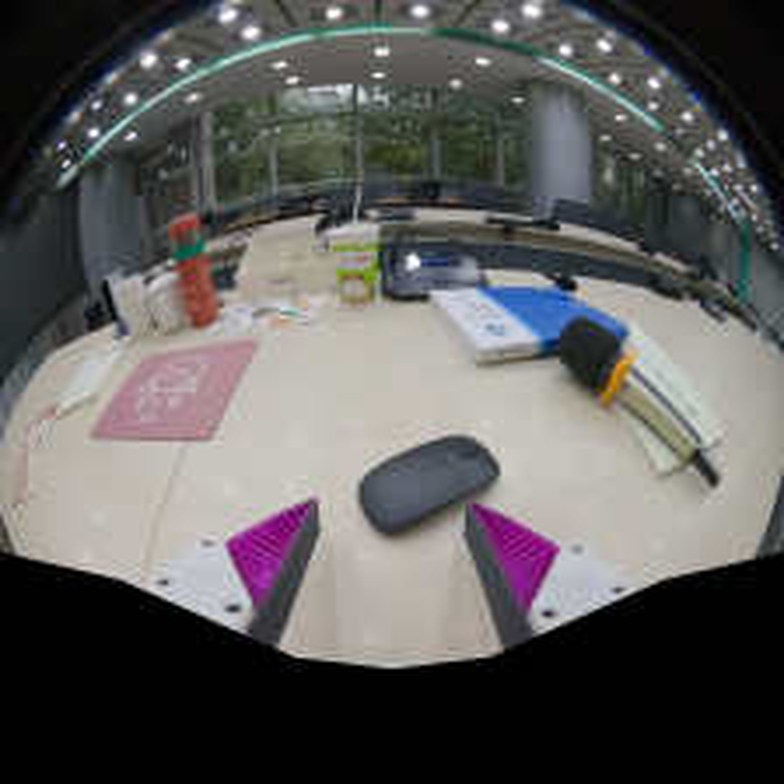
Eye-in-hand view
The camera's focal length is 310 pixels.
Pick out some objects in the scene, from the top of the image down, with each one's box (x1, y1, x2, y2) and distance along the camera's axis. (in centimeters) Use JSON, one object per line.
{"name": "red bottle", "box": [168, 214, 217, 329], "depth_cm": 42.5}
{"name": "white container", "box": [326, 220, 382, 304], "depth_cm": 43.4}
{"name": "white container", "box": [234, 234, 336, 301], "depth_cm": 57.6}
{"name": "white container", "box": [147, 273, 186, 332], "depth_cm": 45.0}
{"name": "blue and white box", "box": [430, 287, 630, 364], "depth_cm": 39.5}
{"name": "microphone with black foam", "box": [556, 318, 721, 486], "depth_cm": 29.0}
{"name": "pink mouse pad", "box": [91, 340, 259, 441], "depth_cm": 33.4}
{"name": "black computer mouse", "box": [357, 434, 500, 532], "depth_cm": 21.7}

